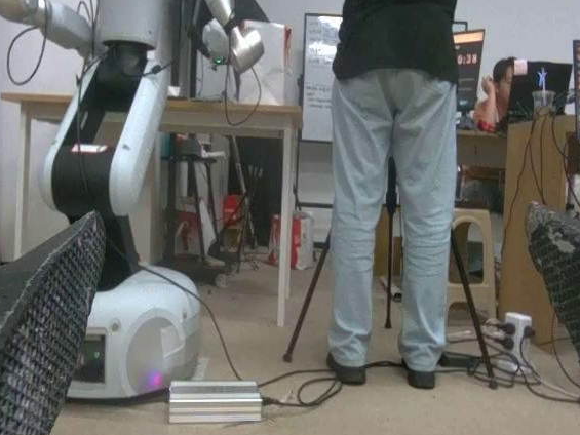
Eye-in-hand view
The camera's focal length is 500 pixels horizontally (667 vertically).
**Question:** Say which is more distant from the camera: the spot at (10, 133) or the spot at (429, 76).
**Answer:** the spot at (10, 133)

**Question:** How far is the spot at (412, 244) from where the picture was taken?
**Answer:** 1.62 m

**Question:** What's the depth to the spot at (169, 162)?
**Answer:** 3.05 m

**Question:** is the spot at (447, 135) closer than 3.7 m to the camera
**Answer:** yes

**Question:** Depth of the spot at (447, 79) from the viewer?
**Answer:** 1.54 m

